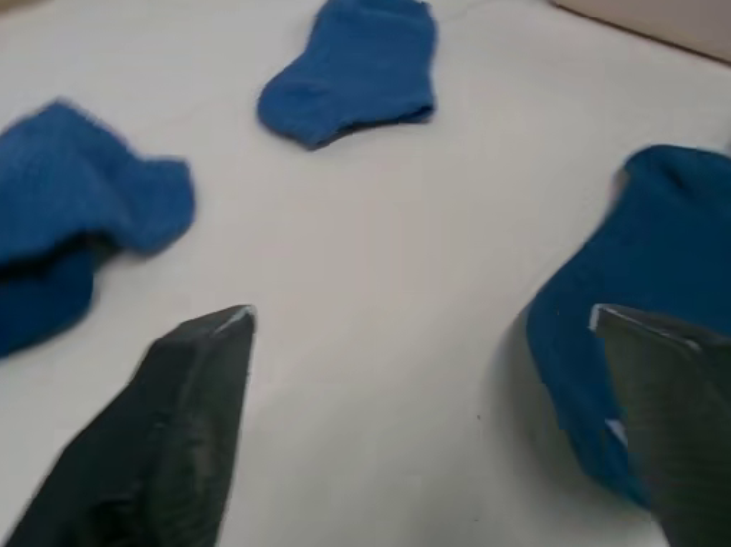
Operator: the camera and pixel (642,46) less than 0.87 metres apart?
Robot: Yes.
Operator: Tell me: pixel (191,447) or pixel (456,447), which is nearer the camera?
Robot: Pixel (191,447).
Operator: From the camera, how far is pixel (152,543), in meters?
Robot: Approximately 0.060 metres.
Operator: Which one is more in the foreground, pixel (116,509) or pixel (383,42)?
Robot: Pixel (116,509).
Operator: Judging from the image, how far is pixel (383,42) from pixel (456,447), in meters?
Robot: Approximately 0.251 metres.
